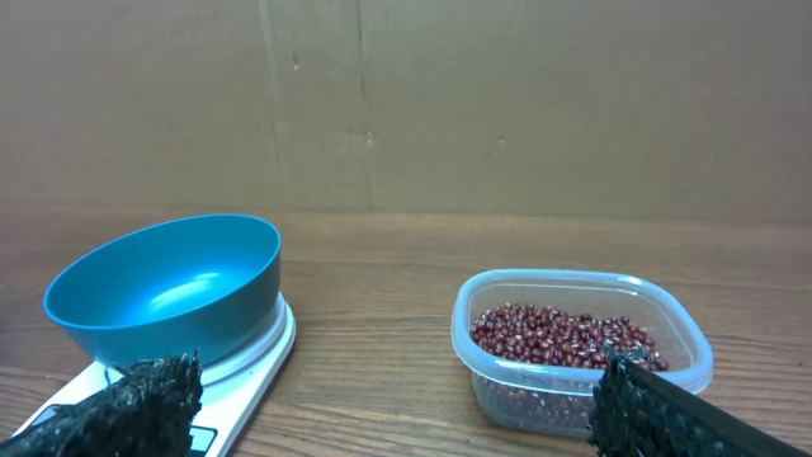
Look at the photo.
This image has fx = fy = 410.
Q: In photo terms, if a rope tied to the white scale at (x=235, y=380) is pulled leftwards, does the white scale at (x=235, y=380) move away from the centre or toward the centre?
A: away from the centre
Q: Would cropping away the left half of this picture keep the part of the white scale at (x=235, y=380) in view?
A: no
